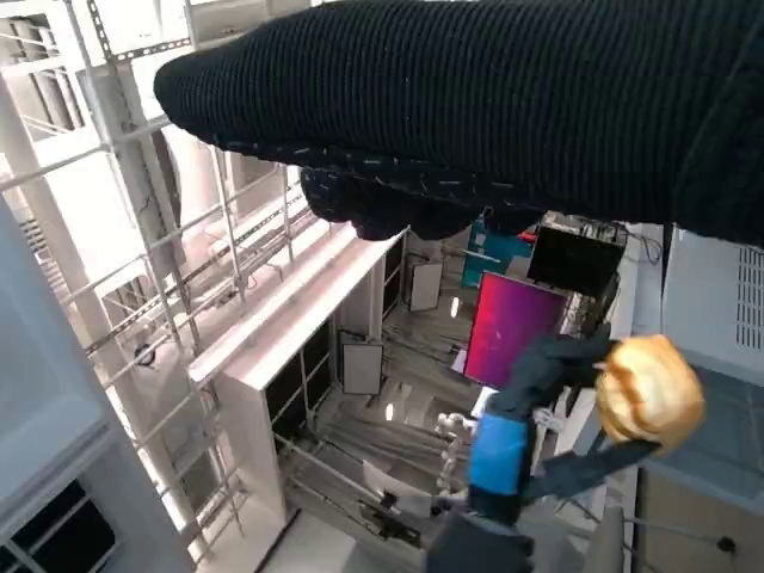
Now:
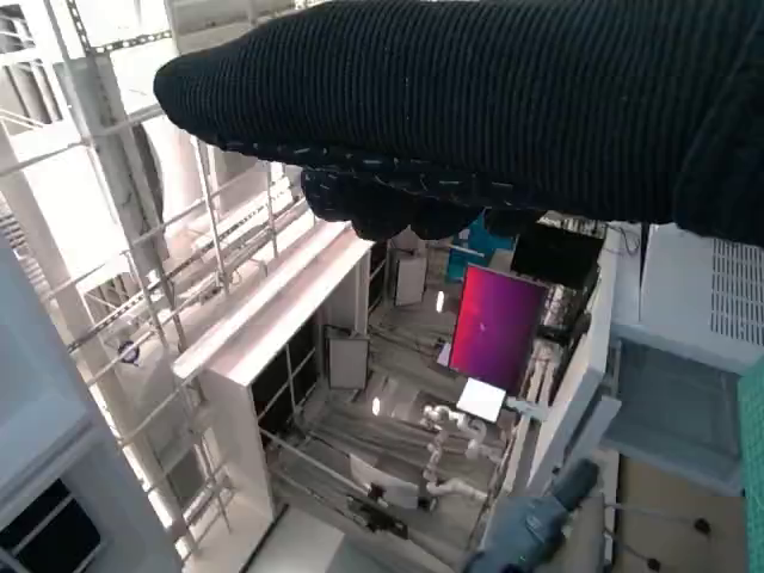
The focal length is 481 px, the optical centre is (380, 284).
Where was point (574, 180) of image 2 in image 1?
on the gripper
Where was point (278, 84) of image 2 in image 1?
on the gripper
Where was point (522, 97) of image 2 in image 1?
on the gripper
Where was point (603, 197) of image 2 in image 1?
on the gripper
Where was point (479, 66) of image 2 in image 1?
on the gripper
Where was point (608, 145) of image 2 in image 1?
on the gripper
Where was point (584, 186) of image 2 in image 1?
on the gripper
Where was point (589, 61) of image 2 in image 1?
on the gripper
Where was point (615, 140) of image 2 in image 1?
on the gripper
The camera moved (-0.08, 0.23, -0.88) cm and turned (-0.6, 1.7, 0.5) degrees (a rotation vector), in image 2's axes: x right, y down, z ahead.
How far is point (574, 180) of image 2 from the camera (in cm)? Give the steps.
Same point in image 1: it moves with the camera, so can't triangulate
Depth ~ 6.1 cm
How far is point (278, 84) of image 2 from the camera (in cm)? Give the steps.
Same point in image 1: it moves with the camera, so can't triangulate
Depth ~ 7.0 cm
